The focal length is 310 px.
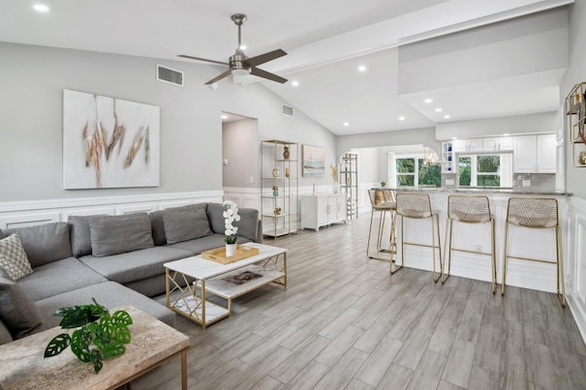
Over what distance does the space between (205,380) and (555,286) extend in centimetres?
374

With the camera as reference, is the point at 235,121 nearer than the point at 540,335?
No

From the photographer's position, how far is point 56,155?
11.9ft

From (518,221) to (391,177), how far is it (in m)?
8.40

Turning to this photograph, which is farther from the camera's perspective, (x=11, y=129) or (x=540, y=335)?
(x=11, y=129)

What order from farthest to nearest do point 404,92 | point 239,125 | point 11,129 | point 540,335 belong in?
1. point 239,125
2. point 404,92
3. point 11,129
4. point 540,335

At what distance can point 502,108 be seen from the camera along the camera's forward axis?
18.6ft

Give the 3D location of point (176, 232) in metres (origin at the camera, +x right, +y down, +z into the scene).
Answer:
(-1.51, 0.49, 4.03)

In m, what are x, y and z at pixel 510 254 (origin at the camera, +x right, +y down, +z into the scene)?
(2.54, 0.69, 3.69)

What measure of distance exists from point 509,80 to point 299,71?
2933mm

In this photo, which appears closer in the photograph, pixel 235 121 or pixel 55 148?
pixel 55 148

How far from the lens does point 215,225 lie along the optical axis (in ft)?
15.1

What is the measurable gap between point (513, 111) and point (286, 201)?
486cm

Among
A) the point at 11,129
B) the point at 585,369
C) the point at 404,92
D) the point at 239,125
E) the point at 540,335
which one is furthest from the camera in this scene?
the point at 239,125

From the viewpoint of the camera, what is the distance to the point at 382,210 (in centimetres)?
488

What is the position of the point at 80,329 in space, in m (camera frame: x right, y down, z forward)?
(-0.93, 0.59, 1.35)

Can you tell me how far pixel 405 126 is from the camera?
7974 millimetres

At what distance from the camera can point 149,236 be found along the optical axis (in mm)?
3744

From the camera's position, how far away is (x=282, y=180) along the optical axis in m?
7.23

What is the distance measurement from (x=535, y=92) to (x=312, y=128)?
15.3ft

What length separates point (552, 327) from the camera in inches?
106

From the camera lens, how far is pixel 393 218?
4758mm

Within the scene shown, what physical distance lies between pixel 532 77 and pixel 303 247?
4.03 m
